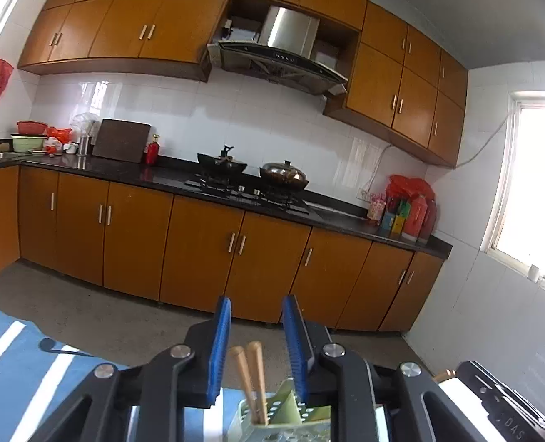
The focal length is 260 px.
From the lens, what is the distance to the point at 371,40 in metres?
1.334

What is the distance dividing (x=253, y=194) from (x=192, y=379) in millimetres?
1407

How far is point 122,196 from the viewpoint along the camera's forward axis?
1.166 m

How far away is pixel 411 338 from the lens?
5.589 feet

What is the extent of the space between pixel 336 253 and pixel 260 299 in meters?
0.515

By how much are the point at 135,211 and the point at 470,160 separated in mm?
2327

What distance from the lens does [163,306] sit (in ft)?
4.643

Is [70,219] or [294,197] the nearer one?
[70,219]

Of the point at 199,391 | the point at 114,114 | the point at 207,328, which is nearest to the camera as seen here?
the point at 199,391

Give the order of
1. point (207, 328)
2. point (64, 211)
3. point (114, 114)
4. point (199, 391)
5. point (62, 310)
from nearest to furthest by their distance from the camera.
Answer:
point (199, 391)
point (207, 328)
point (62, 310)
point (64, 211)
point (114, 114)

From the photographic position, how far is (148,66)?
1303 millimetres

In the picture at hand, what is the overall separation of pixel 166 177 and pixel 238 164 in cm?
42.3

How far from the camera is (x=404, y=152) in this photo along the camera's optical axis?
76.96 inches

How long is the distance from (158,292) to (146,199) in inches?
21.76

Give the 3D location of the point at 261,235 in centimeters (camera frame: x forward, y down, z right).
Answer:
(134.7, 7.4, -5.7)

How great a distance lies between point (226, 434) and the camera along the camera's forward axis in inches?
10.42

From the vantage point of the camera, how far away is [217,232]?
4.279 feet

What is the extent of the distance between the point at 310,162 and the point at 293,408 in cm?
176.8

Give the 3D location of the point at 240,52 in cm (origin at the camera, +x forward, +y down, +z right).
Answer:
(121.7, -96.5, -16.5)

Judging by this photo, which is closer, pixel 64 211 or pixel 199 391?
pixel 199 391

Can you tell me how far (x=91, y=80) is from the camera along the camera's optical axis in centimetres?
141.7

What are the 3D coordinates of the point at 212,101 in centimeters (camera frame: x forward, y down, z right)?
(164.5, -85.6, -41.1)

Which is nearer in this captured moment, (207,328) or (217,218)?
(207,328)
